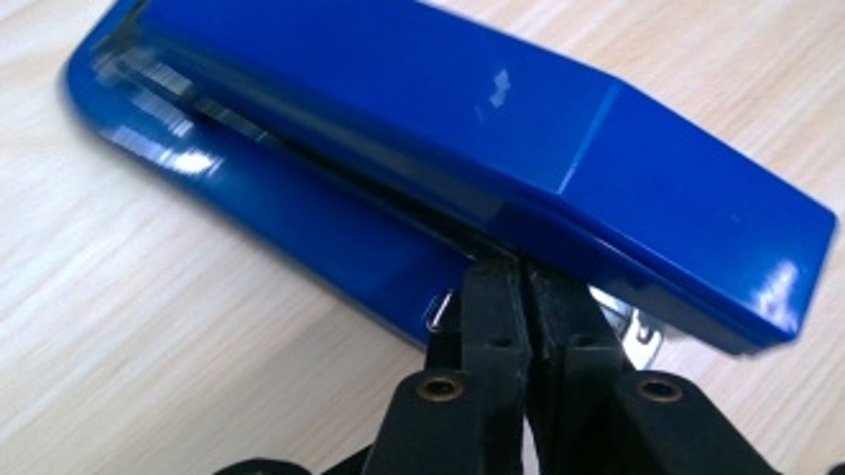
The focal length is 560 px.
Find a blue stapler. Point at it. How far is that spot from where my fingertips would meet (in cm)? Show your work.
Where the fingertips would meet: at (529, 316), depth ≈ 11.2 cm
Blue stapler: at (409, 146), depth ≈ 9.7 cm
Forward = object depth − fingertip depth = 9.7 − 11.2 = -1.5 cm
Right of the fingertips ≈ -2.2 cm
Down from the fingertips ≈ -3.0 cm
Distance = √(forward² + right² + down²) = √((-1.5)² + (-2.2)² + (-3.0)²) = 4.0 cm
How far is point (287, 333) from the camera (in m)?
0.119
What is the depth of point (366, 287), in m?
0.111
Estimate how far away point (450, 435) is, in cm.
6.5
